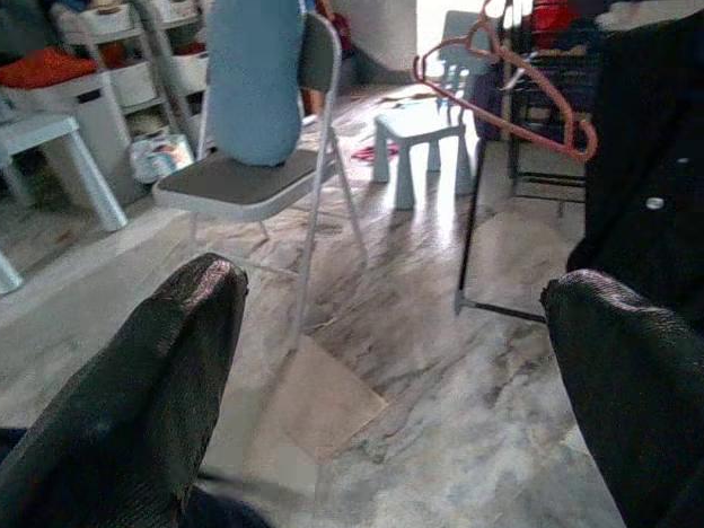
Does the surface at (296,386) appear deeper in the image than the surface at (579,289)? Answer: yes
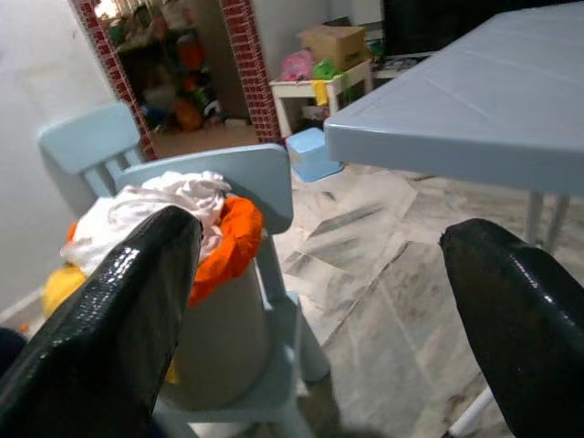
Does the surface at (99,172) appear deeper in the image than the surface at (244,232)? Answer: yes
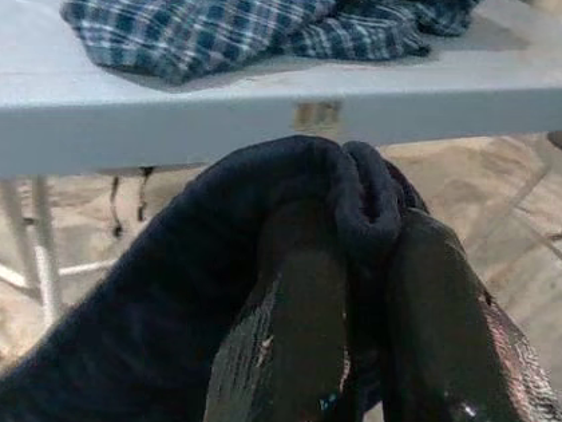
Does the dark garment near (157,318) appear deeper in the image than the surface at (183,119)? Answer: no
